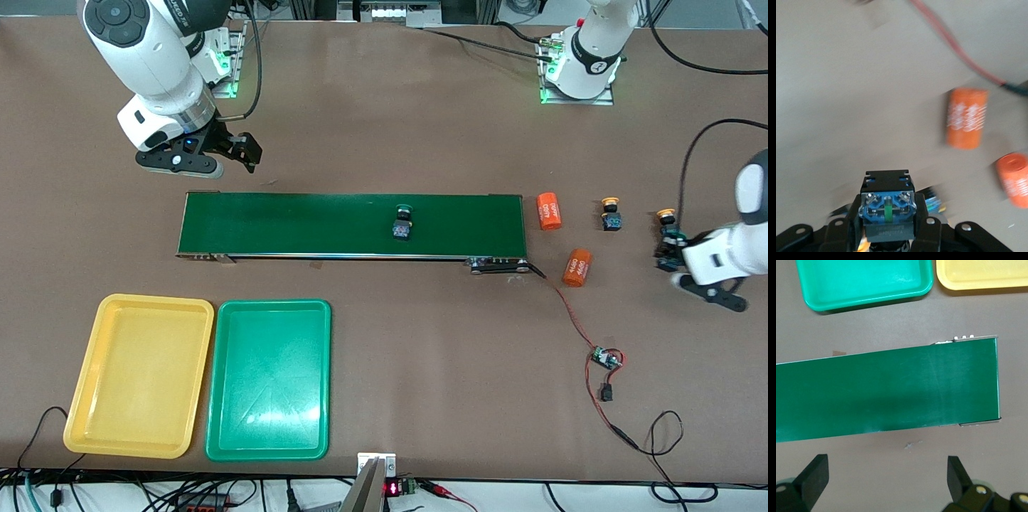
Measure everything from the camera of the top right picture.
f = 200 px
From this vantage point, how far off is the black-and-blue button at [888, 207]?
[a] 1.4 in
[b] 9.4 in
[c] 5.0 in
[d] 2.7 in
c
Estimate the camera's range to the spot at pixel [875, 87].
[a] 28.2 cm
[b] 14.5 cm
a
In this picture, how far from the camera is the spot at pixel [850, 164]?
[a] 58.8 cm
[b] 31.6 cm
b
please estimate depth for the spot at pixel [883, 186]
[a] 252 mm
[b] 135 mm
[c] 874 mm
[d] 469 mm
b
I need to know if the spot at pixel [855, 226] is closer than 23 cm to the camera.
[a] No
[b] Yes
b
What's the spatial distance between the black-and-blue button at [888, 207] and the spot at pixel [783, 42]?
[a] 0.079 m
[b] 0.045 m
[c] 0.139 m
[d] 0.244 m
d
